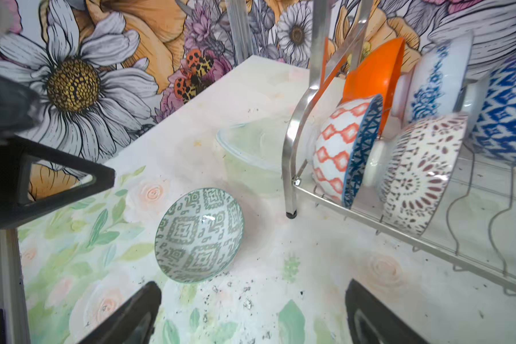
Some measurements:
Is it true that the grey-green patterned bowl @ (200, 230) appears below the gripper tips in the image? no
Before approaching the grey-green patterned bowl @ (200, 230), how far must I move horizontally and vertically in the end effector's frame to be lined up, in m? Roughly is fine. left 0.07 m; down 0.11 m
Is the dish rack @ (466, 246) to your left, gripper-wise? no
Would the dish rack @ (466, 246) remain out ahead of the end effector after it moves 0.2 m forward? no
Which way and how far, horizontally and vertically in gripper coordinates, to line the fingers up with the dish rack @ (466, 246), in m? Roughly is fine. right 0.26 m; down 0.08 m
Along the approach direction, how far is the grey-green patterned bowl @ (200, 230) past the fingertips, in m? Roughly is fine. 0.17 m
